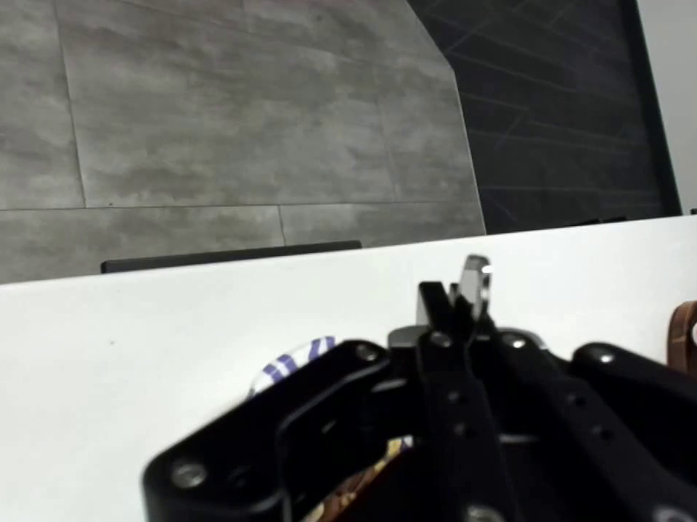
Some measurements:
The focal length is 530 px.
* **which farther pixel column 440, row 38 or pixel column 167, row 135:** Pixel column 440, row 38
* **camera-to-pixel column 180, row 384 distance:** 22.1 cm
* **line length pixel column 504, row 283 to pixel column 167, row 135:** 96.8 cm
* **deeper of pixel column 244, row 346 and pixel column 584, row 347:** Pixel column 244, row 346
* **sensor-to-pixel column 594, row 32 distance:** 298.5 cm
